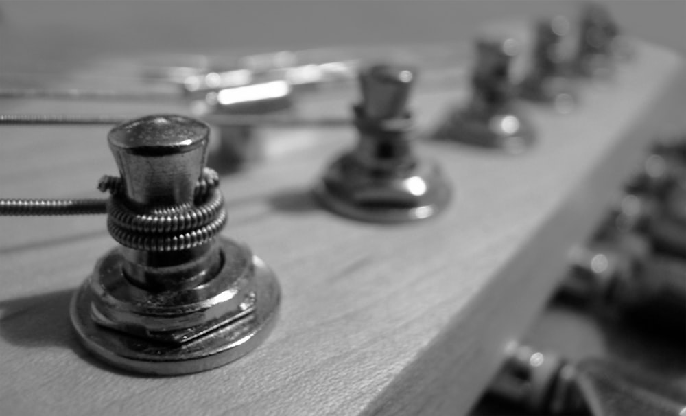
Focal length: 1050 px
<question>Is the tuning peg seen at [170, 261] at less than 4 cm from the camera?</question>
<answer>No</answer>
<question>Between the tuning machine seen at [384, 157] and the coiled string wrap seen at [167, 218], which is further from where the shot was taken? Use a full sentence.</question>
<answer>Of the coiled string wrap seen at [167, 218] and the tuning machine seen at [384, 157], the more distant from the viewpoint is the tuning machine.</answer>
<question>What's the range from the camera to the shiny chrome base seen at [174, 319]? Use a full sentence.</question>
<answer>The estimated depth of the shiny chrome base seen at [174, 319] from the camera is 7.5 cm.</answer>
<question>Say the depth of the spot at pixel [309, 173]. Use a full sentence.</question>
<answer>The depth of the spot at pixel [309, 173] is 11.2 cm.</answer>
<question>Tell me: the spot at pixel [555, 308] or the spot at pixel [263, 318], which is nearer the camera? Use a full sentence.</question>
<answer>Of the spot at pixel [555, 308] and the spot at pixel [263, 318], the shallower in depth is the spot at pixel [263, 318].</answer>
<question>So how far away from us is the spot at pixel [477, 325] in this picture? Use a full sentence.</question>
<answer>The spot at pixel [477, 325] has a depth from the camera of 8.9 cm.</answer>
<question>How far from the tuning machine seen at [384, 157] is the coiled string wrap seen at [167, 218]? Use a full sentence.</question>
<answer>The coiled string wrap seen at [167, 218] and the tuning machine seen at [384, 157] sit about 3.2 cm from each other.</answer>
